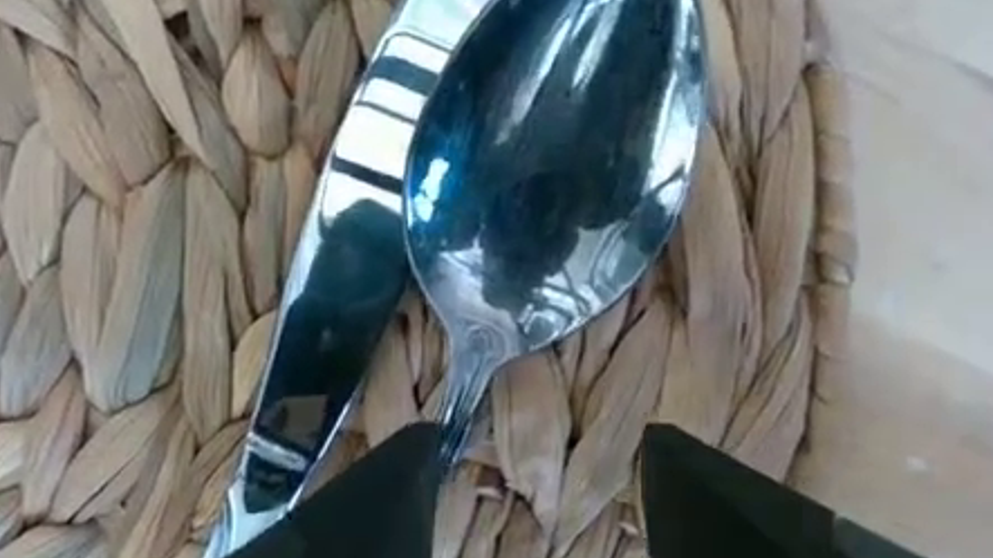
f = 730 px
> If a visual-servo error is the silver spoon at (552, 133)'s pixel position minus the knife at (335, 265)'s, does the x part of that error point left or right?
Right
> To widen the gap between the silver spoon at (552, 133) and the knife at (335, 265) by nudging only the knife at (335, 265), which side of the knife at (335, 265) do you touch, left or right, in the camera's view?
Right
